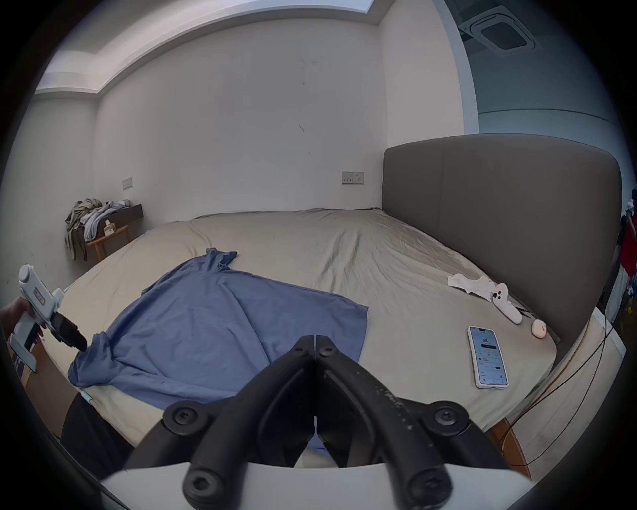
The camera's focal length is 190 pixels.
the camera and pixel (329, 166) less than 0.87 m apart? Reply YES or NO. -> NO
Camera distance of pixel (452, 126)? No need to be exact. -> I'd say 0.59 m.
